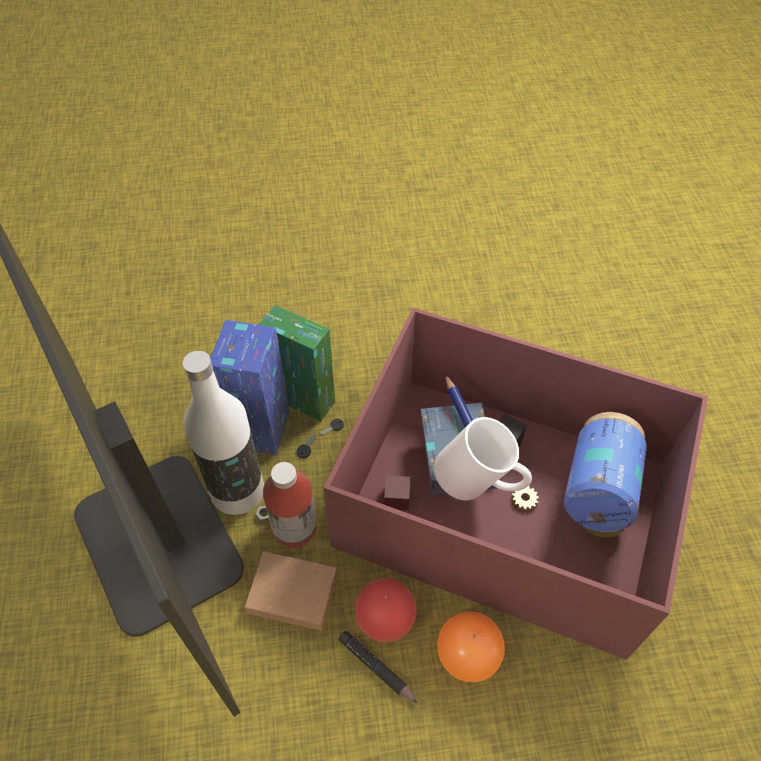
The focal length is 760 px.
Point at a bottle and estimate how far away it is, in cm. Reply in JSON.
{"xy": [290, 505], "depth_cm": 93.8}
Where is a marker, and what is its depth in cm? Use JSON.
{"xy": [458, 402], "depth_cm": 104.1}
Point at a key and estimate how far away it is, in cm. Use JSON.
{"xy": [333, 426], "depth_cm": 113.5}
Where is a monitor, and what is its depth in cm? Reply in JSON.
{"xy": [101, 529], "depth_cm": 103.0}
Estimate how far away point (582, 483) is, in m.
0.916
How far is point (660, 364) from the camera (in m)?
1.209
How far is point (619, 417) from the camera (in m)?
0.994
